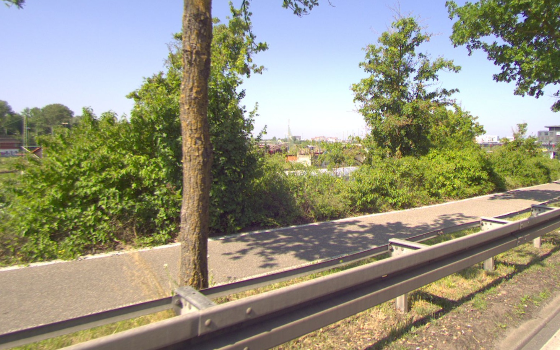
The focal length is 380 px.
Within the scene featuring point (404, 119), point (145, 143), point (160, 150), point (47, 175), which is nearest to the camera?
point (47, 175)

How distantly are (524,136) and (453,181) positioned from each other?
2955 centimetres

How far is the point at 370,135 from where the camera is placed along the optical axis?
14.8 meters

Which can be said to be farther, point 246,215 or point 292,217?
point 292,217

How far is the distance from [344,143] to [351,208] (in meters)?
6.96

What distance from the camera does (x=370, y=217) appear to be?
823 centimetres

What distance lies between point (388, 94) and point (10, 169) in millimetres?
11515

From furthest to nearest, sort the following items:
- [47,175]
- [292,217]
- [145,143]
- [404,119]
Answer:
[404,119] → [292,217] → [145,143] → [47,175]

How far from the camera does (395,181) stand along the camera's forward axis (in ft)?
35.3

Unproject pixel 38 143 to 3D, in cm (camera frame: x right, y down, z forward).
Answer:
(-330, -43, 541)

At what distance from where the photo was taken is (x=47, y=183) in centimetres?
551

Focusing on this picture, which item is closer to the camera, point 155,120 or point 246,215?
point 155,120

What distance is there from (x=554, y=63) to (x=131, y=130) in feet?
31.5

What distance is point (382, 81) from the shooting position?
46.5 ft

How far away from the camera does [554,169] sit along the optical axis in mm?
25786

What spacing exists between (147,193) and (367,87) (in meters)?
11.5

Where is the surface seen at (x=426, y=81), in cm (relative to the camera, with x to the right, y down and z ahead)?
(604, -372, 1519)

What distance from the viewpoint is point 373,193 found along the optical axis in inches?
379

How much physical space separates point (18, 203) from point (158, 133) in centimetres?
198

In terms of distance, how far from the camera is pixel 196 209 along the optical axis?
5861mm

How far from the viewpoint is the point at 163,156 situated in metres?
5.50

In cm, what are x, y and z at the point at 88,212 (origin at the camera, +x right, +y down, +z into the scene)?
(-256, 48, 529)
